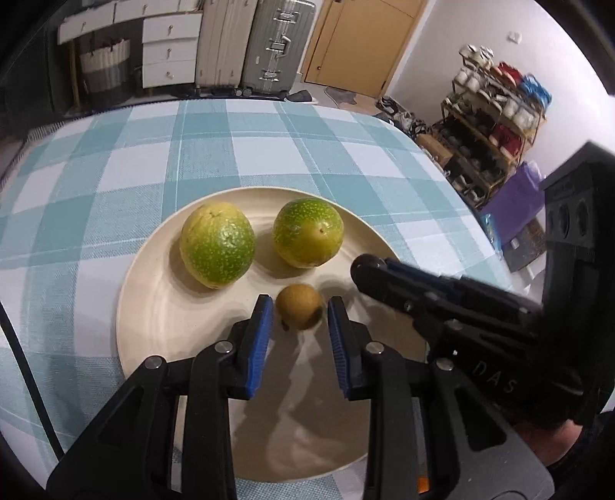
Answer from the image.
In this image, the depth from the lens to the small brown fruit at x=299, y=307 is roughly 5.1 in.
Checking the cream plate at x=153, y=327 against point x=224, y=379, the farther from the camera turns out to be the cream plate at x=153, y=327.
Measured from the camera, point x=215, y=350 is 2.9 in away.
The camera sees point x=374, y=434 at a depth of 1.7 in.
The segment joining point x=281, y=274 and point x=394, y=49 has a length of 109.8 in.
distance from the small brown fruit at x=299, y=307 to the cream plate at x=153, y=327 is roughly 4.1 in
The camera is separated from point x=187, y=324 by 5.8 in.
